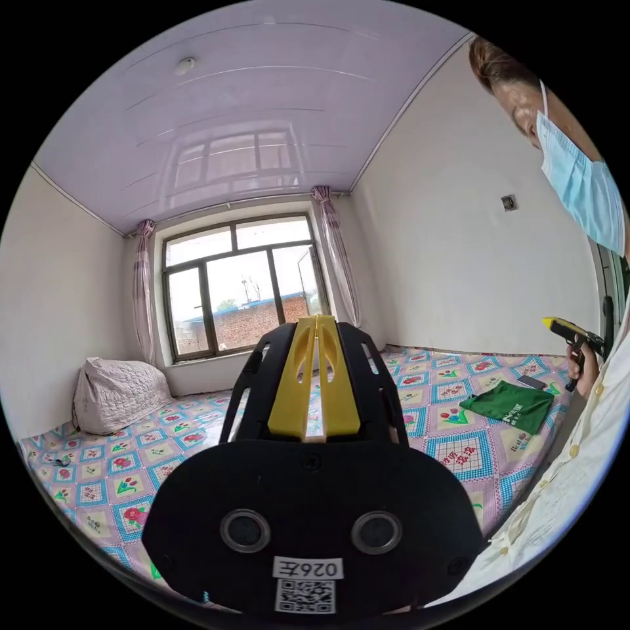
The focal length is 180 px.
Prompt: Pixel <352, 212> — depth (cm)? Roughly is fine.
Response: Approximately 241 centimetres

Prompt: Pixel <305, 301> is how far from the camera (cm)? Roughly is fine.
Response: Approximately 256 centimetres

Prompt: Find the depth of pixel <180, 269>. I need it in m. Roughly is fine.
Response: Approximately 2.10 metres

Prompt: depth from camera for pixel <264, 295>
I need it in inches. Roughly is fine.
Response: Approximately 95 inches

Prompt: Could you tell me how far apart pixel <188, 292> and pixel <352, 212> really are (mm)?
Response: Approximately 2579 millimetres

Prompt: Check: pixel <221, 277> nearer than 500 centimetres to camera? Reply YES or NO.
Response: YES

